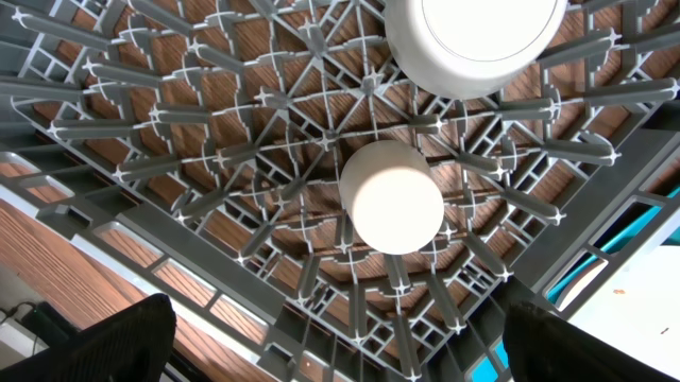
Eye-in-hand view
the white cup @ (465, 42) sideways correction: 8 cm to the right.
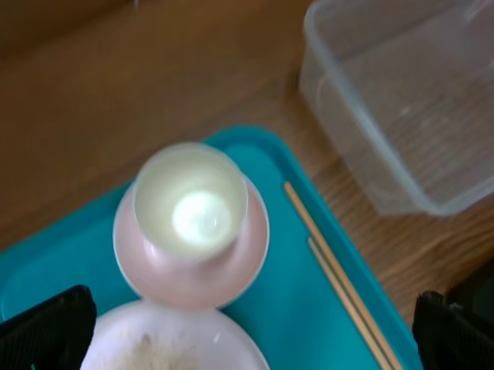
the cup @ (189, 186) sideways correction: 5 cm to the left.
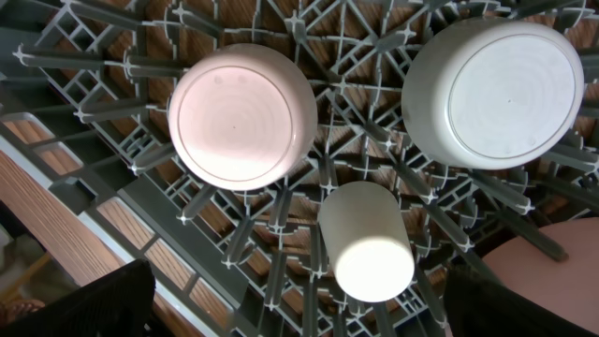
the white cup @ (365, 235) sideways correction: 5 cm to the right.
